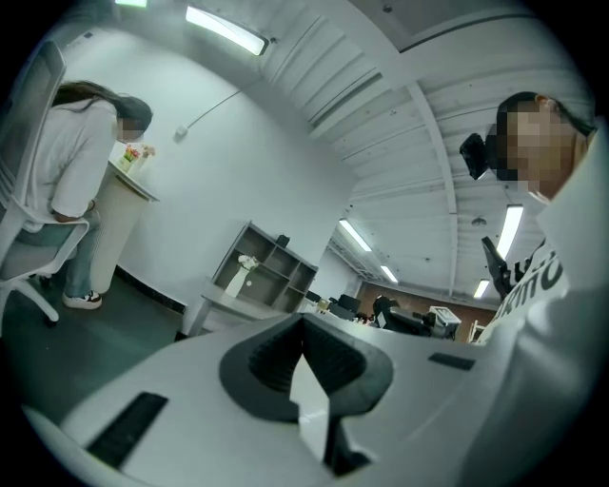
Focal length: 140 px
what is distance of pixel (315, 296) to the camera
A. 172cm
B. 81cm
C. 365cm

C. 365cm

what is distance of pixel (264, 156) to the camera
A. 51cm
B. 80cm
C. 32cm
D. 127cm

D. 127cm

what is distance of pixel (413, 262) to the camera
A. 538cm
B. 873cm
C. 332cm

C. 332cm

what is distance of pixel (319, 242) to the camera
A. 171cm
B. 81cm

A. 171cm

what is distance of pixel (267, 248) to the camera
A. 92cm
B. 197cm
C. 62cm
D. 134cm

D. 134cm

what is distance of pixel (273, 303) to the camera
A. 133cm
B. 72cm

A. 133cm

